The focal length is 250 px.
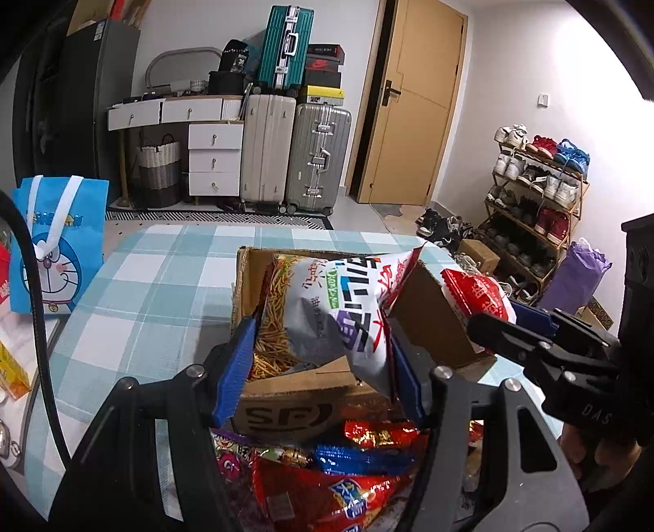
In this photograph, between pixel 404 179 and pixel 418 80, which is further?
pixel 404 179

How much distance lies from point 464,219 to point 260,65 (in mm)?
2571

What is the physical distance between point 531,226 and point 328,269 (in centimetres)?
219.0

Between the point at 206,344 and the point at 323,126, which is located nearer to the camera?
the point at 206,344

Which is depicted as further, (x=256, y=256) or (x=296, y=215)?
(x=296, y=215)

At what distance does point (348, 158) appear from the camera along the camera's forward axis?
251.4cm

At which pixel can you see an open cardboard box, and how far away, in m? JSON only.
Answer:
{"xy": [303, 403], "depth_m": 0.176}

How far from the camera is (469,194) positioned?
2412mm

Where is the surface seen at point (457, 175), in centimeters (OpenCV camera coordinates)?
(165.9, -98.4, 260.0)

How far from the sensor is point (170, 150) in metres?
1.716

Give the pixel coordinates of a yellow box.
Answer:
(12, 375)

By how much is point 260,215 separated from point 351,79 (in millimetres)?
1621

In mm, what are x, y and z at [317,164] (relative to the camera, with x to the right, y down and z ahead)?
(-22, -779, 2011)

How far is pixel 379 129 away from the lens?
2.303 meters

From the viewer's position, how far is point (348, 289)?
0.110 meters

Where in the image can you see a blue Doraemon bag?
(57, 246)

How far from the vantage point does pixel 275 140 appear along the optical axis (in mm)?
1854

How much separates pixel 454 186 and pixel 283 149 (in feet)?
6.783

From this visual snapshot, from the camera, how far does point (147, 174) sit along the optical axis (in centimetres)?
169.3

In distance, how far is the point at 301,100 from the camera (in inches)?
70.87
